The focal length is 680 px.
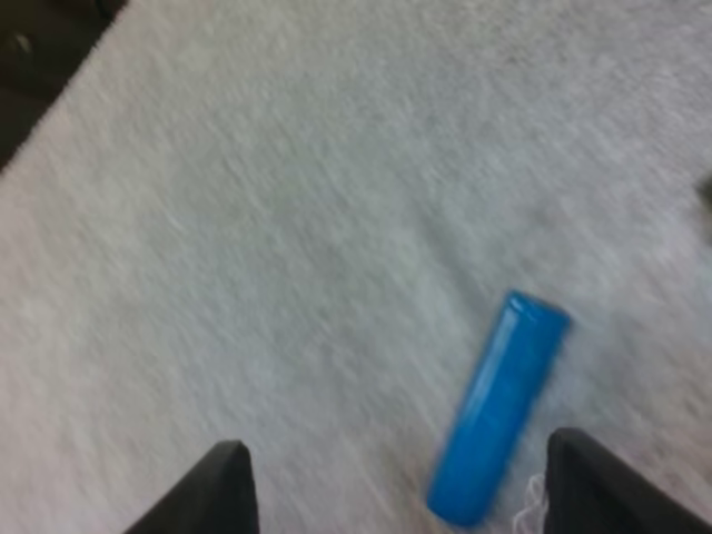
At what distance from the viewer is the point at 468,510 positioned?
184mm

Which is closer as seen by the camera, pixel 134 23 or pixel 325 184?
pixel 325 184

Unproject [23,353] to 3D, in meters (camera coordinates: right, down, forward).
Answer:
(-0.176, 0.038, 0.347)

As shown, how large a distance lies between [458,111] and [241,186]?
9.8 cm

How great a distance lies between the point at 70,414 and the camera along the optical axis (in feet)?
1.039

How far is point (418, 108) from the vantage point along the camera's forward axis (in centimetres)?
22.9

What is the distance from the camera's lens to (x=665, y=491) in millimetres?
169

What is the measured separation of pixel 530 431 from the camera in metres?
0.190

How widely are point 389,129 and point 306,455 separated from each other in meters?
0.117

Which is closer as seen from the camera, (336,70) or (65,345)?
(336,70)

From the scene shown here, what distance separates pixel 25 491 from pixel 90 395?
0.066 metres

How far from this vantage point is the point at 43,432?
1.072ft

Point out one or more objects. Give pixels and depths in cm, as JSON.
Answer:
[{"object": "mat", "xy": [279, 223], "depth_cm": 25.8}]

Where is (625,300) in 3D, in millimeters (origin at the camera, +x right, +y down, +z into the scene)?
(68, 6, 182)

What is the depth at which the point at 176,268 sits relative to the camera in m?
0.289

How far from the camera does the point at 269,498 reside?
0.241 metres

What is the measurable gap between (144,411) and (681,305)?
214mm

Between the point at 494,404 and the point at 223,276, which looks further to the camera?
the point at 223,276
